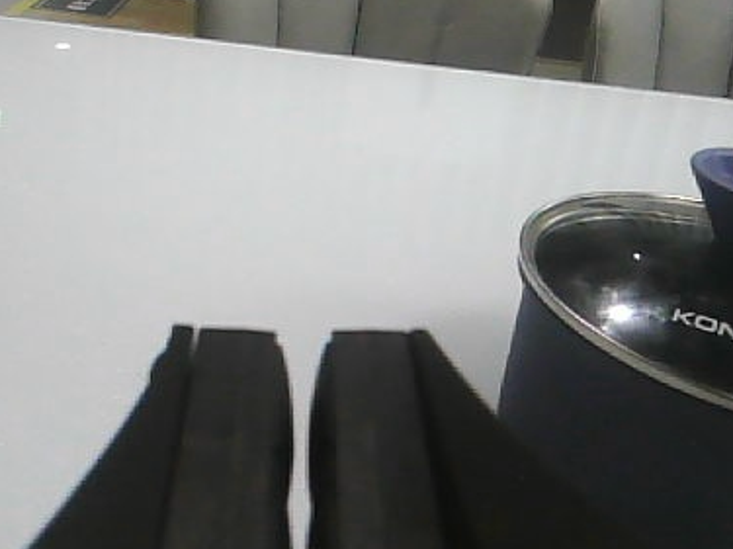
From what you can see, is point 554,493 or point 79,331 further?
point 79,331

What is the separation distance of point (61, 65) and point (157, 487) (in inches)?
29.63

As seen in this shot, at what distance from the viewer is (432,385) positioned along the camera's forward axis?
0.103m

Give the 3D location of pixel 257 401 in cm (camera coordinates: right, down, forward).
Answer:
(-1.1, 1.3, 10.0)

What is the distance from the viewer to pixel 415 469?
0.094 metres

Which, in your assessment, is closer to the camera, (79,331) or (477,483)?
(477,483)

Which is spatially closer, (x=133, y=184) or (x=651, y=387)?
(x=651, y=387)

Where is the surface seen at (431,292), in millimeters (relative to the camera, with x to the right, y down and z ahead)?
(35, 9, 531)

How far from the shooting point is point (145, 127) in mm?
678

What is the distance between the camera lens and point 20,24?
85.3 cm

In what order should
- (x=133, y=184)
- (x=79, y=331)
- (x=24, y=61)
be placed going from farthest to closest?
(x=24, y=61) → (x=133, y=184) → (x=79, y=331)

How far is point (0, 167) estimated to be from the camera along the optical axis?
593 mm

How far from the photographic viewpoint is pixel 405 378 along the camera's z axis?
107 mm

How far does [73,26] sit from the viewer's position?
2.848 ft

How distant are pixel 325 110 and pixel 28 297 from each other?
0.351 m

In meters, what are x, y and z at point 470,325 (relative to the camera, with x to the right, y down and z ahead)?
(0.053, 0.026, 0.506)

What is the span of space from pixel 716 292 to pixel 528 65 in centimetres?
95.6

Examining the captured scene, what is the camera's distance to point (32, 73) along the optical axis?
0.745 metres

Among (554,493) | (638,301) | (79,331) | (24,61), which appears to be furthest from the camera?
(24,61)

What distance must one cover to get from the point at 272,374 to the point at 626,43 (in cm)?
124.1

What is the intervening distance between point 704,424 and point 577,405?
4.8 cm

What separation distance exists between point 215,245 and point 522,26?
0.825m

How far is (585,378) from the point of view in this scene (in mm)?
351
